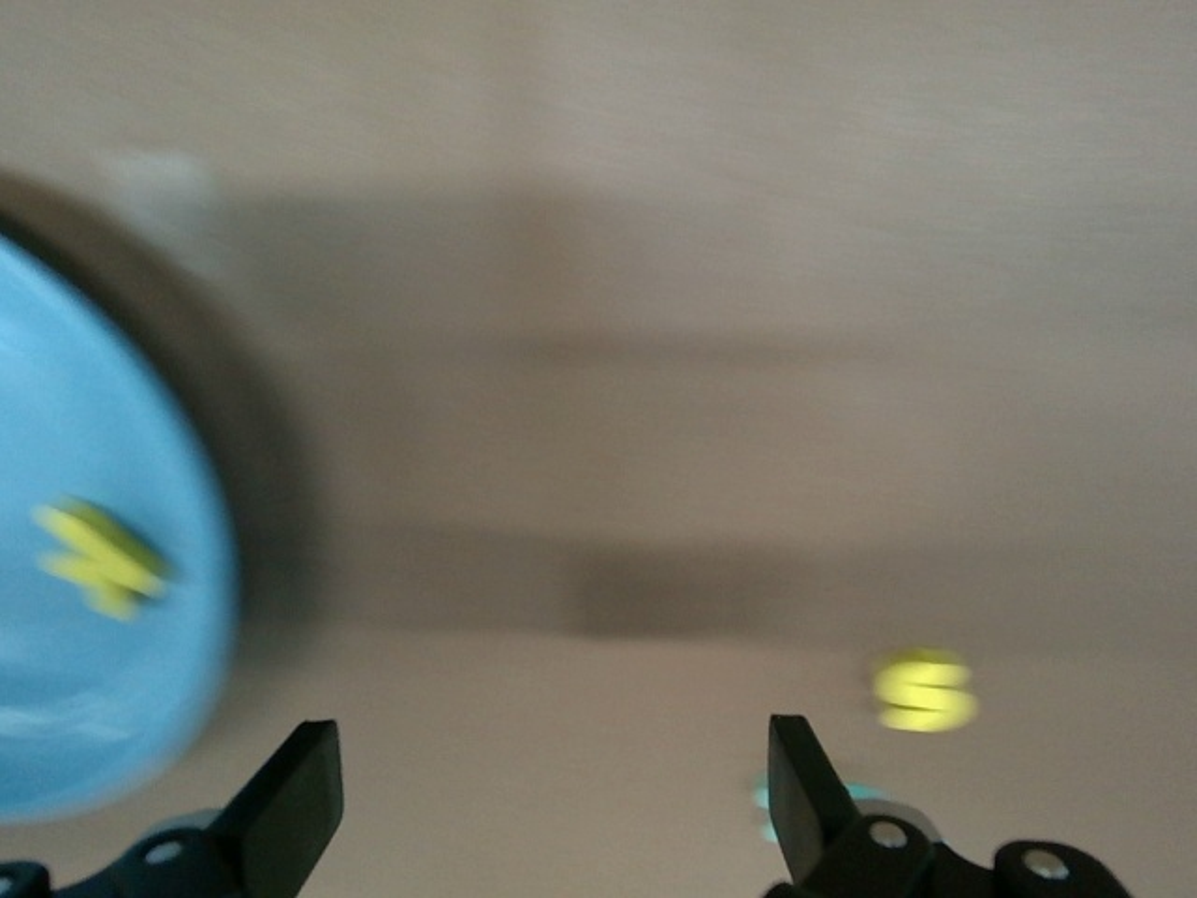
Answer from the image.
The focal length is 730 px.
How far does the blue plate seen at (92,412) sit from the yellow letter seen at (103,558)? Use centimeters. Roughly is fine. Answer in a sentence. Measured point to point, the yellow letter and the blue plate are 4 centimeters apart.
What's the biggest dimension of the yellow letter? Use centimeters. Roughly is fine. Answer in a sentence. Measured along its longest side, the yellow letter is about 4 centimeters.
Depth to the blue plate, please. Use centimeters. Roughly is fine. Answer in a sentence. The distance from the camera to the blue plate is 20 centimeters.
